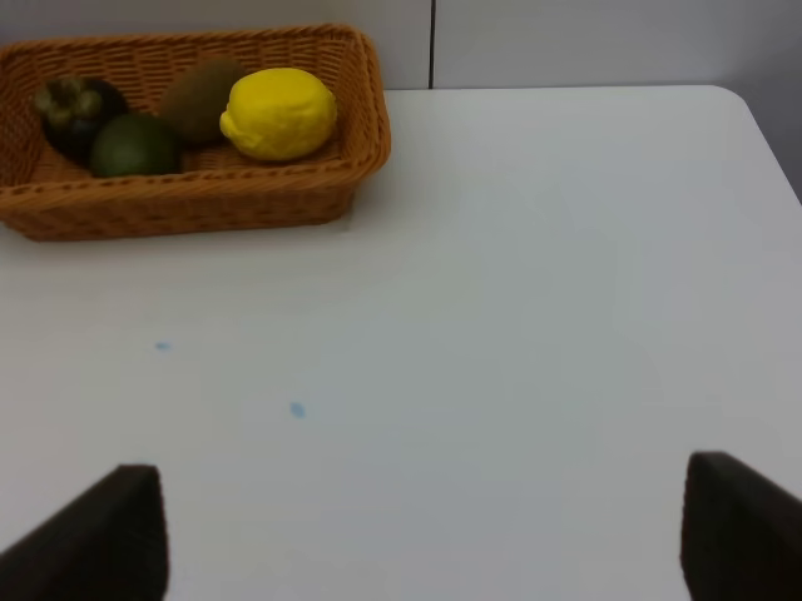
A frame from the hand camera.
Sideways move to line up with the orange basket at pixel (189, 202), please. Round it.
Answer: left 14 cm
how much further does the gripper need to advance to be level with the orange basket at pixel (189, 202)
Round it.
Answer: 39 cm
